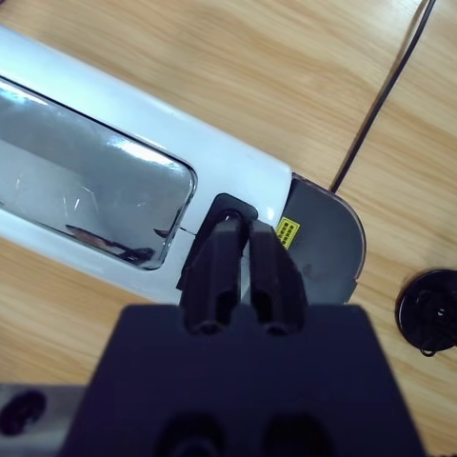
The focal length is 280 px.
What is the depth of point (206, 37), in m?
0.311
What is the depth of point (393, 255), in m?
0.359
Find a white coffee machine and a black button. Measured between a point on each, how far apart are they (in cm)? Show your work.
White coffee machine: at (73, 162), depth ≈ 11.8 cm
Black button: at (222, 210), depth ≈ 11.8 cm
Difference across the image ≈ 6.5 cm
Depth difference = 11.8 - 11.8 = 0.0 cm
Total distance = √(difference across the image² + depth difference²) = √(6.5² + 0.0²) = 6.5 cm
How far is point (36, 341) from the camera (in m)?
0.349
